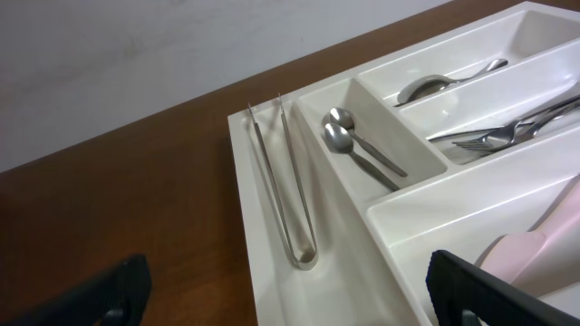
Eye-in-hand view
From the tips of the fingers, how far is it to the tray seen at (469, 198) in inches? No need to be exact.

roughly 8 inches

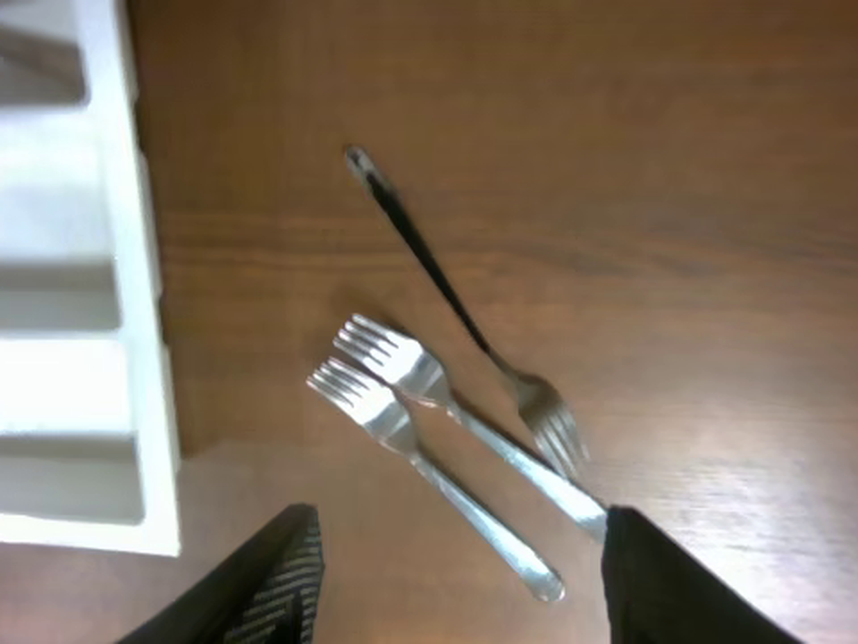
From the tips of the fingers, how far is it to the fork seen at (347, 387) in inches? No need to be exact.

roughly 9 inches

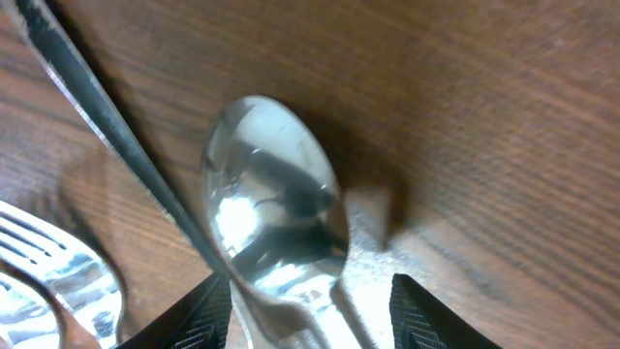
From the tips of the fingers, how far is it to the fork seen at (42, 250) in inches? No need to be exact.

roughly 4 inches

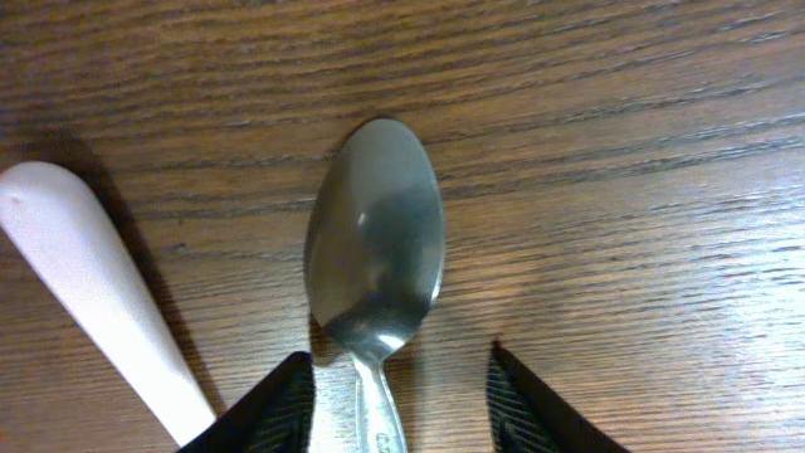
From the tips of the fingers, how far is it to the white handle seen at (54, 220) in inches? No need to be exact.

roughly 3 inches

